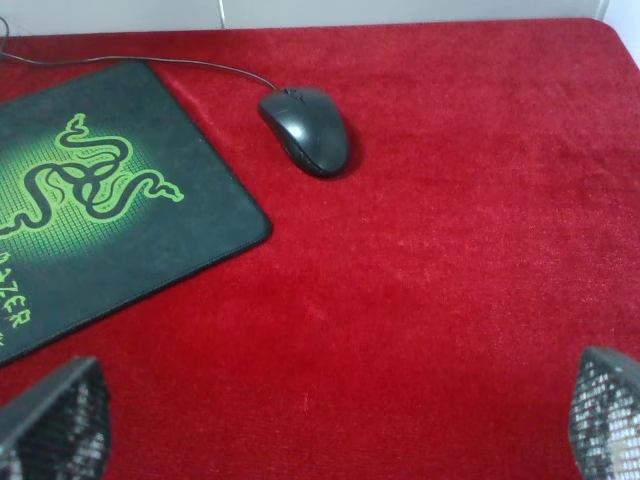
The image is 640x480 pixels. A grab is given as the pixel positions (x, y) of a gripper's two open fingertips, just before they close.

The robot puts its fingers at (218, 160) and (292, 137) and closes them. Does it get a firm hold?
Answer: No

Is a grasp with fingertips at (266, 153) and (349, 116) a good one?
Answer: Yes

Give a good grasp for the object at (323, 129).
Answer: [[269, 149], [347, 119]]

